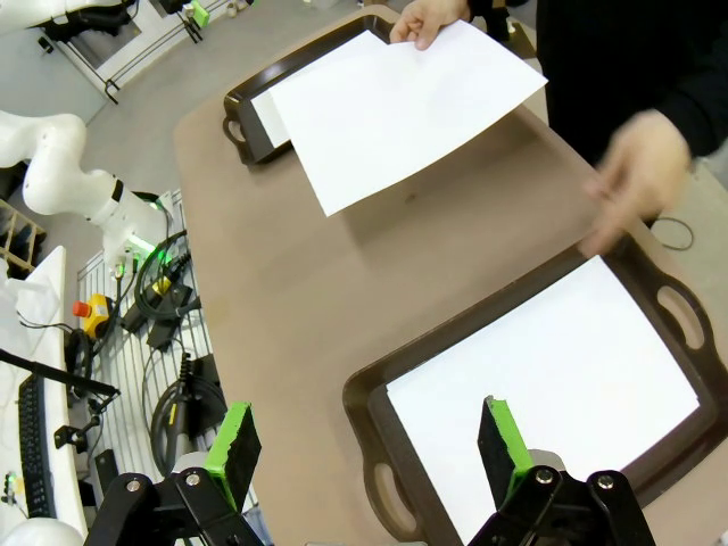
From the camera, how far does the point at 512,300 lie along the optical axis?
1.468ft

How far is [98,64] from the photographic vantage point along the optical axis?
3312 millimetres

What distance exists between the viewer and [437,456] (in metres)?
0.41

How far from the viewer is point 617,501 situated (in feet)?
0.26

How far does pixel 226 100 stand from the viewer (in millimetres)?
806

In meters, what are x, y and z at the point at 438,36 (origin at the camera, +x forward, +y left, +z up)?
(0.501, -0.102, 0.349)

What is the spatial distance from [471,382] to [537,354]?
0.08m

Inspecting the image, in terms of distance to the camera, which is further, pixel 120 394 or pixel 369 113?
pixel 120 394

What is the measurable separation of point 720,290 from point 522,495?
162.1 cm

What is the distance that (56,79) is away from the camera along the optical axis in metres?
3.04

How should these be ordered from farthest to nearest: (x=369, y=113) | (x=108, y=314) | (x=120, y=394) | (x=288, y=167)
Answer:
1. (x=108, y=314)
2. (x=120, y=394)
3. (x=288, y=167)
4. (x=369, y=113)

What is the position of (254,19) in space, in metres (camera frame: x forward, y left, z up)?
(3.111, 1.019, 2.416)

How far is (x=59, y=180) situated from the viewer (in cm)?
64.0

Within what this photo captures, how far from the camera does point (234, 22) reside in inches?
128.05

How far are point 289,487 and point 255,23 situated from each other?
3782mm

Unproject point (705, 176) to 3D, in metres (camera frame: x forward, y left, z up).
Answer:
(1.277, -1.447, 0.461)

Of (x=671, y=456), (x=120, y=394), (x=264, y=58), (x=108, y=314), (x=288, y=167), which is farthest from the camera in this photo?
(x=264, y=58)

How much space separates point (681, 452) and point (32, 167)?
111.2cm

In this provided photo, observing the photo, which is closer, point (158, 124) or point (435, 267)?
point (435, 267)

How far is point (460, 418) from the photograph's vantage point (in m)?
0.42

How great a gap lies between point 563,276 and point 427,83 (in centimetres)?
29.4

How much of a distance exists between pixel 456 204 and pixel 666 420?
0.38m
